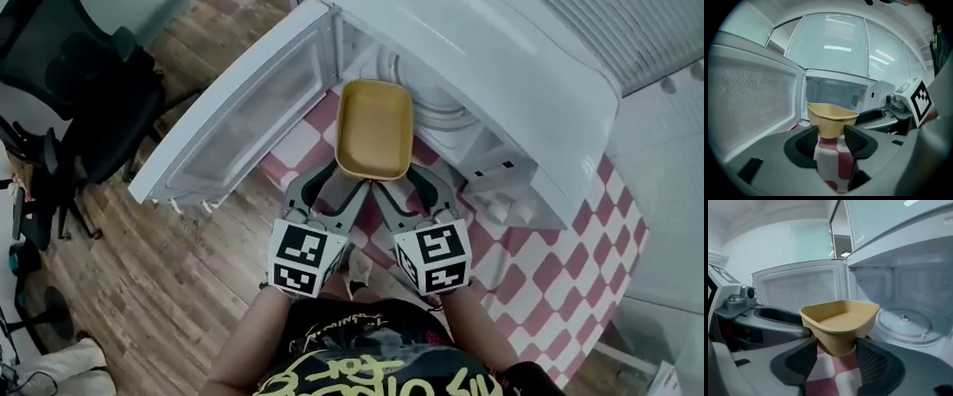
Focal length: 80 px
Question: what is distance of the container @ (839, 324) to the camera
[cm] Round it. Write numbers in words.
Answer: fifteen centimetres

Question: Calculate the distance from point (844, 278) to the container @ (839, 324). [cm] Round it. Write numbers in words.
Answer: nineteen centimetres

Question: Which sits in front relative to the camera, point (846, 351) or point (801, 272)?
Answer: point (846, 351)

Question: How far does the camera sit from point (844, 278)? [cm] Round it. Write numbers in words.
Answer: twenty-nine centimetres

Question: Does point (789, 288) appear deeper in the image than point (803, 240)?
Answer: no

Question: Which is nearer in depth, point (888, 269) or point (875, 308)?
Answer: point (875, 308)

